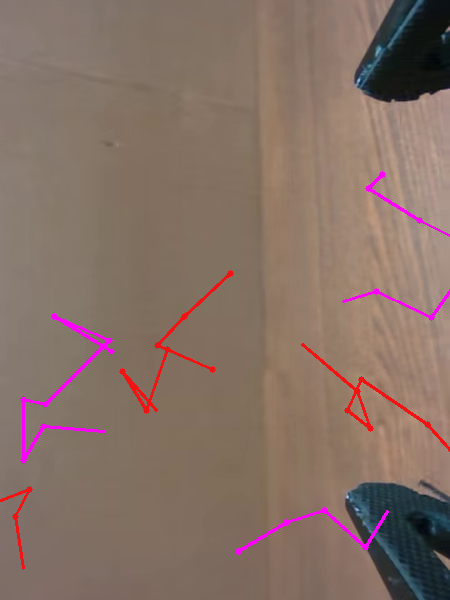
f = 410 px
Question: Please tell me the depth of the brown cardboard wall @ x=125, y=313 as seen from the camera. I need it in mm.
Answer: 554

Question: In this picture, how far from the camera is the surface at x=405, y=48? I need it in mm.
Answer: 75

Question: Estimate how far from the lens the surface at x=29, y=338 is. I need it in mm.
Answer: 503

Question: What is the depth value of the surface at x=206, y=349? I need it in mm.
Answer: 598

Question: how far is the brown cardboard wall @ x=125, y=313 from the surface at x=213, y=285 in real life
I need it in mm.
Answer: 137

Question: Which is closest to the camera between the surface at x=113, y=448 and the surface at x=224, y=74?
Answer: surface at x=113, y=448

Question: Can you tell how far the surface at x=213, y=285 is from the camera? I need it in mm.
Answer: 612

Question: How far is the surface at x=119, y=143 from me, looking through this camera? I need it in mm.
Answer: 574

